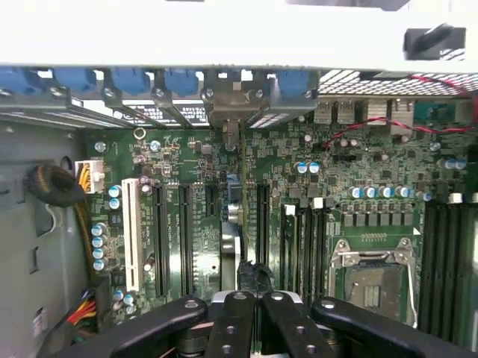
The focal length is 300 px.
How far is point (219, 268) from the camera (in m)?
0.241
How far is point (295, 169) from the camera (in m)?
0.237
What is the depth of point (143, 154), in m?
0.228
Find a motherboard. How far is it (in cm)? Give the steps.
Location: (327, 212)
Opposite edges: (91, 212), (424, 216)
Apparent span = √((424 − 91)² + (216 − 212)²) = 333 px
Actual span ≈ 27.4 cm
Depth = focal length × actual span ÷ apparent span = 300 × 27.4 ÷ 333 = 24.7 cm
